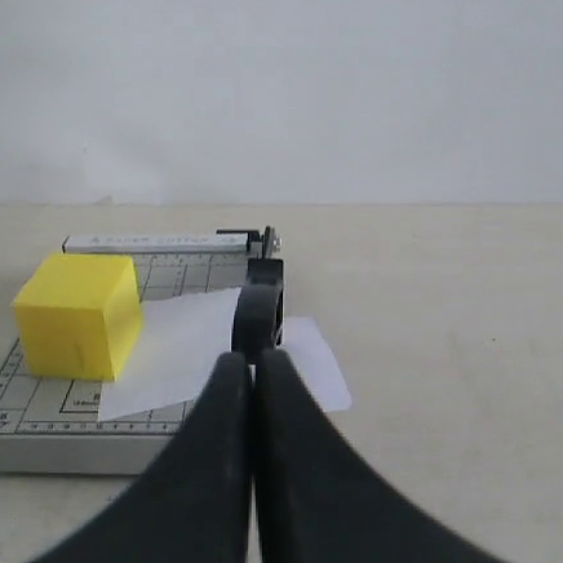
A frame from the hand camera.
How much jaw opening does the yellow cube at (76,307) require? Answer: 88 mm
